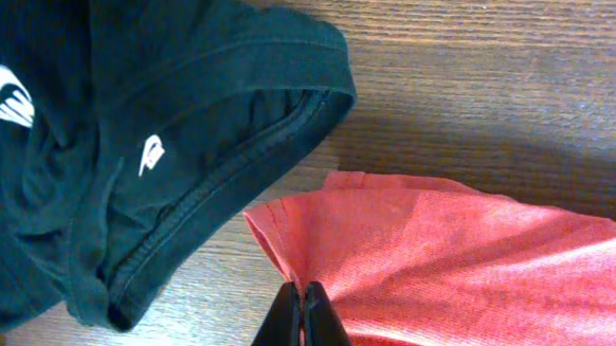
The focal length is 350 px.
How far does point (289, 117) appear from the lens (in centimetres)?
14.0

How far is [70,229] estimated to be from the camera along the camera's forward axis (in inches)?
6.15

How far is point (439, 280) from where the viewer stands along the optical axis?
143 millimetres

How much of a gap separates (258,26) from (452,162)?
3.92 inches

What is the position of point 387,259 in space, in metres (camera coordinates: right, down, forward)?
(0.033, 0.035, 0.140)

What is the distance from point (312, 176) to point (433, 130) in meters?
0.057

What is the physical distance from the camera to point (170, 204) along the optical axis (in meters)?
0.158

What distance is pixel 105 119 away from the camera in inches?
5.23

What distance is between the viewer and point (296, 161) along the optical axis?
15.0 cm

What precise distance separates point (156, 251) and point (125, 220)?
0.84 inches

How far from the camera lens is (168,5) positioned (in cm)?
12.7

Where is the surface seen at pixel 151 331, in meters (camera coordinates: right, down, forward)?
(-0.085, 0.086, 0.184)

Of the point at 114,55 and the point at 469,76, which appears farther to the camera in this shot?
the point at 469,76

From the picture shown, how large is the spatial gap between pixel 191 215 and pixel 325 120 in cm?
7.6

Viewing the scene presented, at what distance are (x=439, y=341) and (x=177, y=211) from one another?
4.99 inches

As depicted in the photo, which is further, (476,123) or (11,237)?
(11,237)

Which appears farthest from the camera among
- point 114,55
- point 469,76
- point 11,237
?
point 11,237

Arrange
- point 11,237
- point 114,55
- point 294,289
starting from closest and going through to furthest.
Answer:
point 294,289
point 114,55
point 11,237

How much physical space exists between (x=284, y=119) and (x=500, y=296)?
0.386ft

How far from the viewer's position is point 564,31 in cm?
14.0

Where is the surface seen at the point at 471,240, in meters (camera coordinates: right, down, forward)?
(0.069, 0.029, 0.144)

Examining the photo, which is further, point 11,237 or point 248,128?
point 11,237

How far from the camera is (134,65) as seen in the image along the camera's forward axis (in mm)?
126
